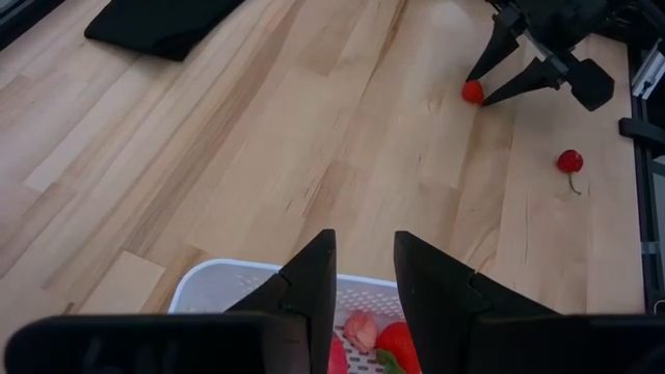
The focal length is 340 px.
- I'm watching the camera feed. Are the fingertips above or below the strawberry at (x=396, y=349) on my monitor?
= above
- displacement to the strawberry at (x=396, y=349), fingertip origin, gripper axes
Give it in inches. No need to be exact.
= 1 to the right, then 6 down, then 4 forward
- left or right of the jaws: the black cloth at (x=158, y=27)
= left
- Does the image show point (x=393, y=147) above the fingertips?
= yes
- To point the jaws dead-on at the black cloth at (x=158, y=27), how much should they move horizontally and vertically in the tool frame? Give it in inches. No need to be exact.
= 9 to the left, then 4 up
